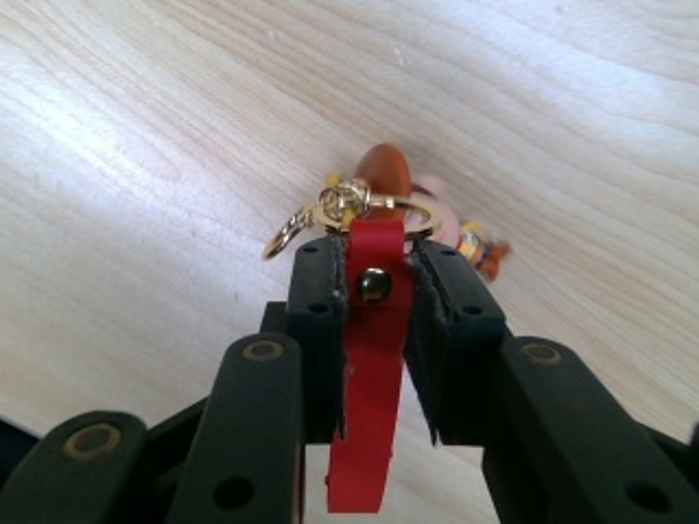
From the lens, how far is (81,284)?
0.19 m

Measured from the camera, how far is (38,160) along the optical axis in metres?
0.18

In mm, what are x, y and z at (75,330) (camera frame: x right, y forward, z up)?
(-115, 195, -29)

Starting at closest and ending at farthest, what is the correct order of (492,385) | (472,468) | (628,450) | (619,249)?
1. (628,450)
2. (492,385)
3. (619,249)
4. (472,468)

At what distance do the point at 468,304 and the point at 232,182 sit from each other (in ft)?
0.42

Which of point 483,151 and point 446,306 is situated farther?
point 483,151

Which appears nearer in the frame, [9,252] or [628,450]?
[628,450]

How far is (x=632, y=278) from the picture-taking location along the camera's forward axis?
20.0 cm

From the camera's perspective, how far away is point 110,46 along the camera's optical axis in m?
0.17

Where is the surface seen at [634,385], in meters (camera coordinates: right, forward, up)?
(0.126, 0.213, -0.055)

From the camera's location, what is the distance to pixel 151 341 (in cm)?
19.8

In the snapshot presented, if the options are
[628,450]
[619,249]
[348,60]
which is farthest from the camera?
[619,249]

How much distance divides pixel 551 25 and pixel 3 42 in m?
0.20

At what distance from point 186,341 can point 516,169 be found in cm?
15.1

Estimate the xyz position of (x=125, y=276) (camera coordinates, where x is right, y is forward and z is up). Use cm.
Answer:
(-9.1, 19.0, -0.6)

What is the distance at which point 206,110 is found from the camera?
0.572 ft

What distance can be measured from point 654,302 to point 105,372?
0.23 metres

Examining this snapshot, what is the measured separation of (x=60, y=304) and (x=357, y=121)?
0.14 metres

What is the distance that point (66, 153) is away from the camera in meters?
0.18

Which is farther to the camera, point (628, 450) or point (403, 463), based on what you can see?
point (403, 463)

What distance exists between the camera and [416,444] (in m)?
0.21

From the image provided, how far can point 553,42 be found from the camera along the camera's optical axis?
17.4 centimetres

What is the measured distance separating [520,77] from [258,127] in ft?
0.32
